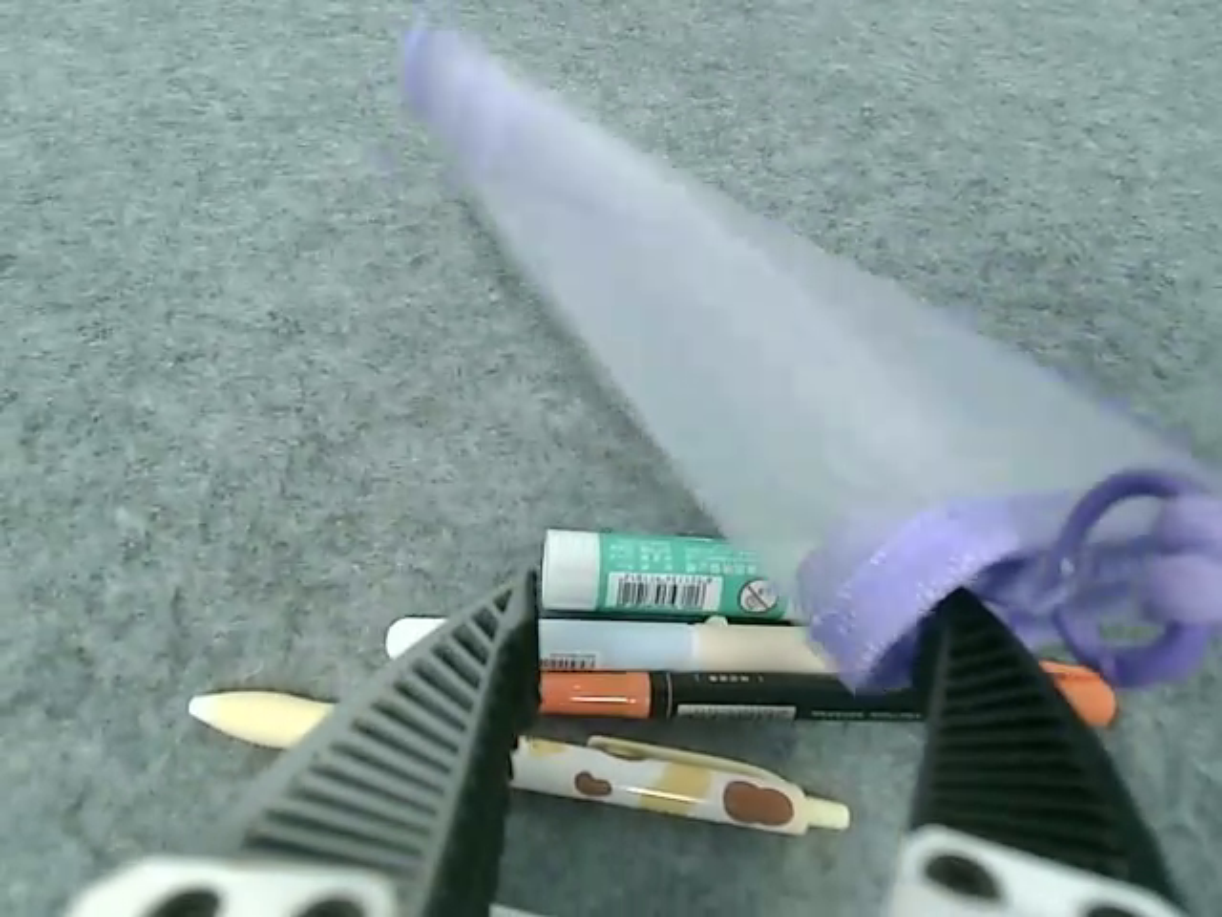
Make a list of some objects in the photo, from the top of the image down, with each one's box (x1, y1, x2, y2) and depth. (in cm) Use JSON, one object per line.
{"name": "green glue stick", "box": [540, 529, 798, 623], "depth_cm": 21.0}
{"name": "white patterned pen", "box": [189, 692, 850, 835], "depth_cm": 18.8}

